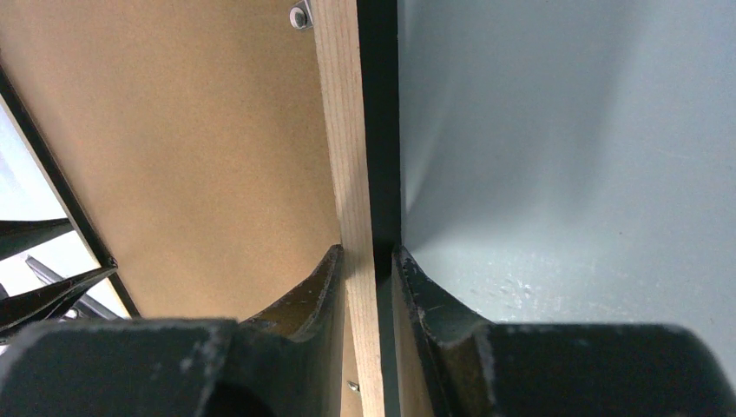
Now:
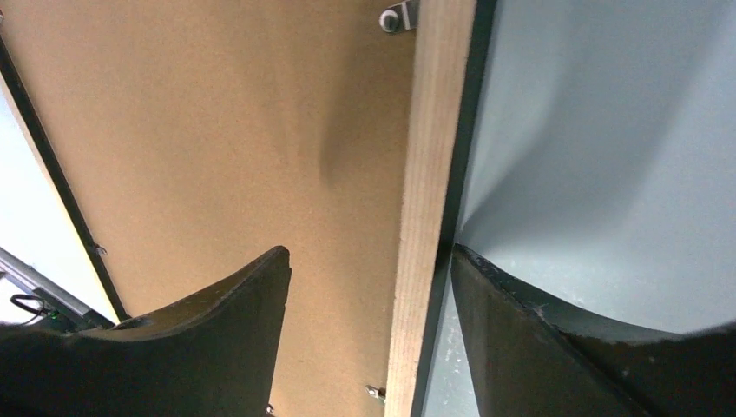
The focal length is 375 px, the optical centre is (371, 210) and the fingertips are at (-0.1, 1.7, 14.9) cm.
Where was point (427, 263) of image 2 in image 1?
[367, 255]
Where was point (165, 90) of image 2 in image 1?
[131, 105]
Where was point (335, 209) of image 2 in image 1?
[288, 208]
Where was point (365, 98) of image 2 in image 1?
[292, 97]
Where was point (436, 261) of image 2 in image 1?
[374, 254]
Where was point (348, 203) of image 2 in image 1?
[297, 201]
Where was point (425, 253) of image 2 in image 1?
[363, 244]
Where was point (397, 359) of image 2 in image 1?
[362, 354]
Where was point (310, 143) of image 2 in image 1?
[255, 145]
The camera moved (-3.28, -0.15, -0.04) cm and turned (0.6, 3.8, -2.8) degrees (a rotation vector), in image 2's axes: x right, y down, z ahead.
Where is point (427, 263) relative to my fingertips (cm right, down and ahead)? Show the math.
Match in image 1: (367, 255)
Lens distortion: small
Corrected for the turn = (367, 255) rotated by (-0.6, -3.8, 2.8) degrees = (340, 258)
Shift in x = 340 - 427 = -87 px
Pixels from centre = 340 - 371 = -31 px
Depth = (focal length * move right - pixels from centre * move ahead) / shift = (375 * (-3.28) - (-31) * (-0.04)) / (-87) = (-1230 - 1.24) / (-87) = -1231.24 / (-87) = 14.2 cm
Right of the camera = (x - centre x) * depth / focal length = (427 - 371) * 14.2 / 375 = 2.1 cm
Down from the camera = (y - centre y) * depth / focal length = (263 - 210) * 14.2 / 375 = 2.0 cm
Offset = (right, down, depth) - fingertips = (2.1, 2.0, 14.2) - (-0.1, 1.7, 14.9) = (2.2, 0.3, -0.7) cm
Between the fingers? maybe
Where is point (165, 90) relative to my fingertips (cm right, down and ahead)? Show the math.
Match in image 1: (131, 105)
Lens distortion: small
Corrected for the turn = (131, 105) rotated by (-0.6, -3.8, 2.8) degrees = (101, 92)
Shift in x = 101 - 165 = -64 px
Pixels from centre = 101 - 371 = -270 px
Depth = (focal length * move right - pixels from centre * move ahead) / shift = (375 * (-3.28) - (-270) * (-0.04)) / (-64) = (-1230 - 10.8) / (-64) = -1240.8 / (-64) = 19.4 cm
Right of the camera: about -10.8 cm
Down from the camera: about -6.3 cm
Offset = (right, down, depth) - fingertips = (-10.8, -6.3, 19.4) - (-0.1, 1.7, 14.9) = (-10.7, -8.0, 4.5) cm
Between the fingers? no
